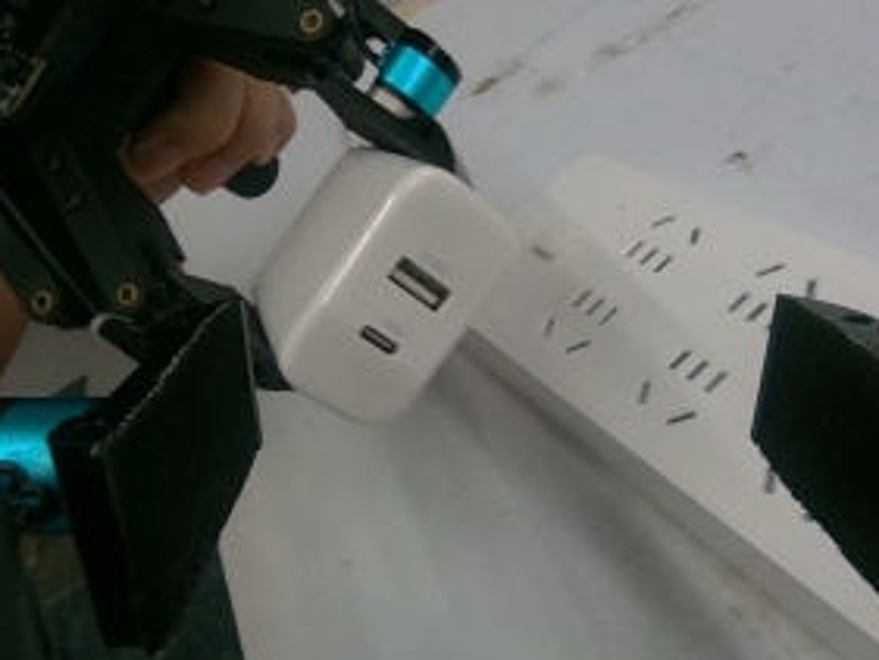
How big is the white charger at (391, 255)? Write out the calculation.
Actual size ≈ 4.6 cm
Endpoints: (303, 388), (447, 172)
Size in the image = sqrt((447 - 303)^2 + (388 - 172)^2) = 260 px
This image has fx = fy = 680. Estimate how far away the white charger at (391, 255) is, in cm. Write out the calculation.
Depth = focal length * actual size / size in the image = 680 * 4.6 / 260 = 12.0 cm
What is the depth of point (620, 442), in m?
0.19
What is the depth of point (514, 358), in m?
0.22
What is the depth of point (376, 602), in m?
0.22
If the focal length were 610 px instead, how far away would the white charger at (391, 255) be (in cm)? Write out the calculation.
Depth = focal length * actual size / size in the image = 610 * 4.6 / 260 = 10.8 cm
